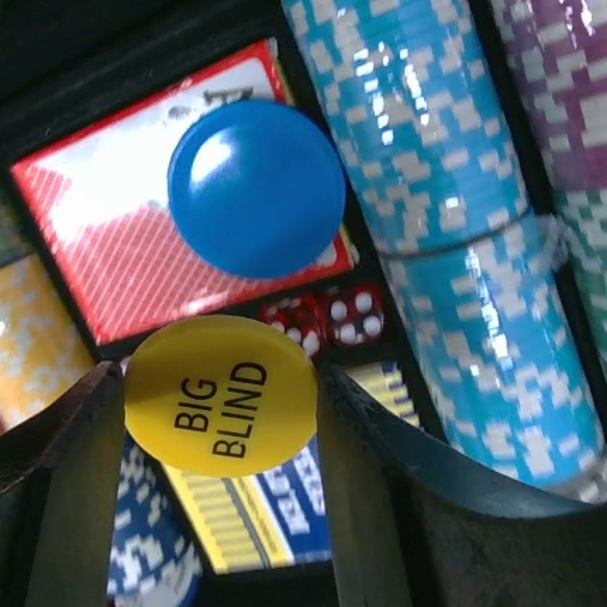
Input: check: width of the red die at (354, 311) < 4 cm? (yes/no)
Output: yes
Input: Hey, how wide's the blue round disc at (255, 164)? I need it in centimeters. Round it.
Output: 5
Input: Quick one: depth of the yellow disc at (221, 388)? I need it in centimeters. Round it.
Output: 15
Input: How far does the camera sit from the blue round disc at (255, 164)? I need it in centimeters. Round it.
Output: 16
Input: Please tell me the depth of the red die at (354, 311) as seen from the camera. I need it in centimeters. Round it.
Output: 18
